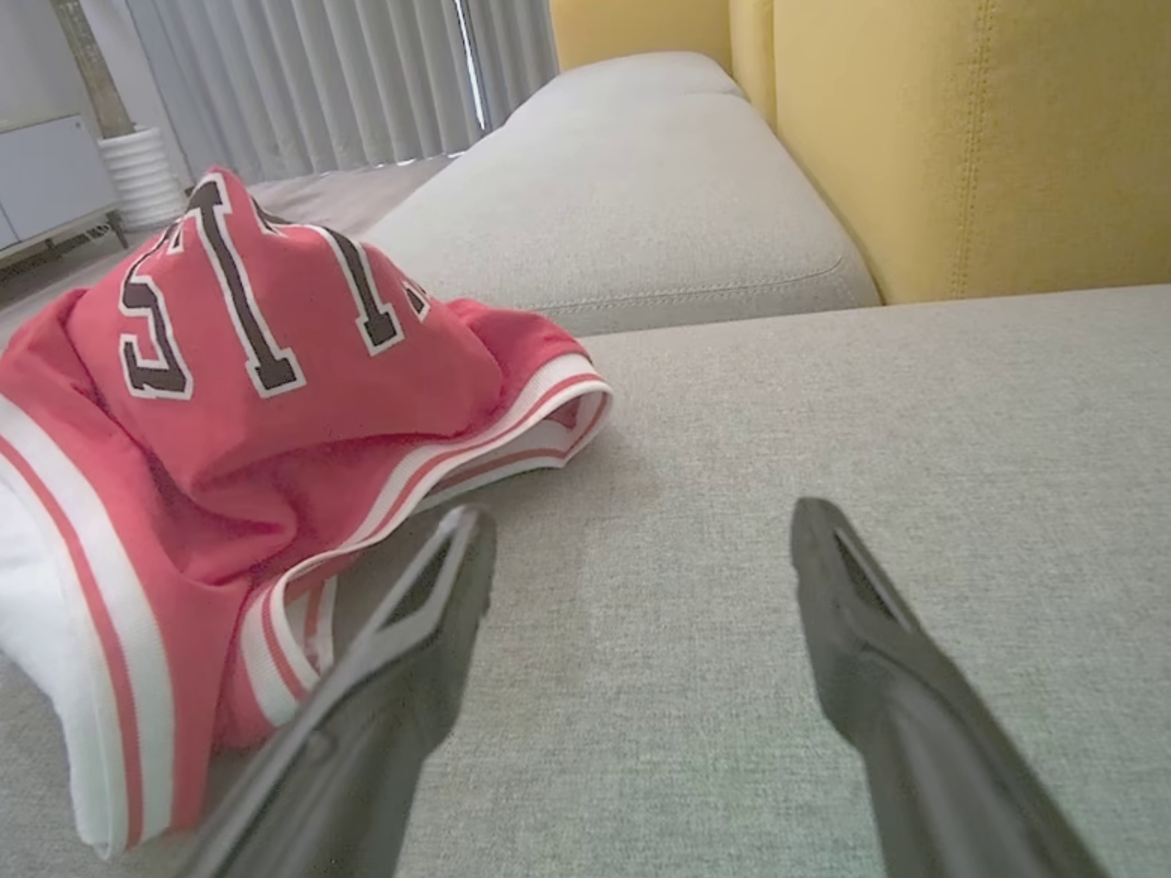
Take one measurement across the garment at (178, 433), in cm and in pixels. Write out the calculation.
Actual span ≈ 12.6 cm
Opposite edges: (53, 304), (333, 594)
Span in the image = sqrt((333 - 53)^2 + (594 - 304)^2) = 403 px
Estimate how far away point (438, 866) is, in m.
0.169
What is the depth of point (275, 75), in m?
3.481
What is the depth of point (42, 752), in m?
0.212
